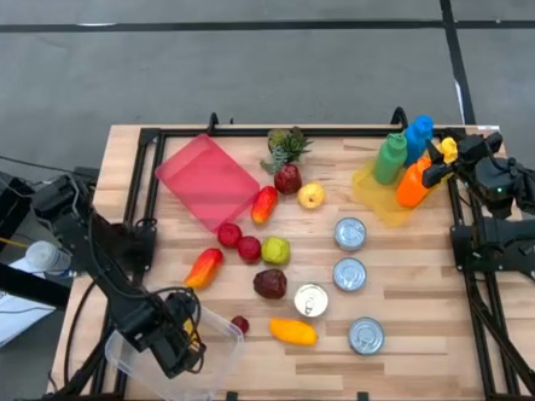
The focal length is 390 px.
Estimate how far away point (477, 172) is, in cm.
74.6
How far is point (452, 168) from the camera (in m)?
0.788
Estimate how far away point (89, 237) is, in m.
0.629
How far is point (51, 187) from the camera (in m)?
0.667
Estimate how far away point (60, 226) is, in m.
0.617
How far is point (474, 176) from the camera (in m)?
0.742
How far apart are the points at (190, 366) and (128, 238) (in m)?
0.323
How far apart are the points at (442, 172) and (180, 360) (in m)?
0.599
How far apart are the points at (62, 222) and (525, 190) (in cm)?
79.3
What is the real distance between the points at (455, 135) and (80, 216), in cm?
74.5
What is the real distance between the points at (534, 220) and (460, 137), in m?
0.267
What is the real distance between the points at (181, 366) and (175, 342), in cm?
4.6
